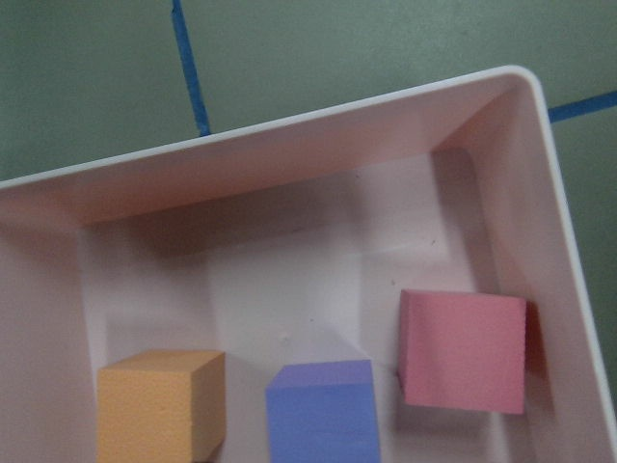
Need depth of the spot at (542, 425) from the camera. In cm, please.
27.3
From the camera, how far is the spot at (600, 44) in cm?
30.9
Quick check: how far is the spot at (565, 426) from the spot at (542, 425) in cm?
3.5
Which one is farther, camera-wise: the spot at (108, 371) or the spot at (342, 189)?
spot at (342, 189)
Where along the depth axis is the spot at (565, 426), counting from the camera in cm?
24.2
